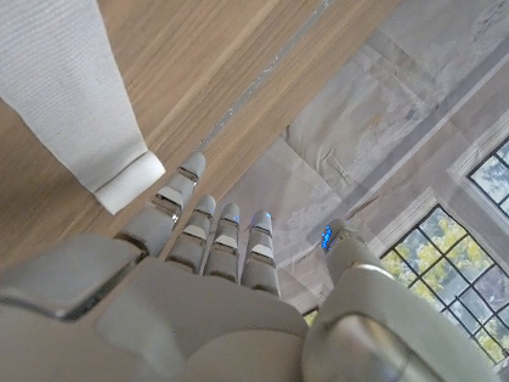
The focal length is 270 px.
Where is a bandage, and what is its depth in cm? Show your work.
Pixel: (41, 61)
Opposite edges: (6, 102), (100, 14)
Apparent size = √((100 − 6)² + (102 − 14)²) = 129 px
True size ≈ 5.4 cm
Distance from the camera = focal length × true size / apparent size = 270 × 5.4 / 129 = 11.3 cm
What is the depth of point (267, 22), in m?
0.226
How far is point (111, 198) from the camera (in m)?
0.210
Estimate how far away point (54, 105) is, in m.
0.133
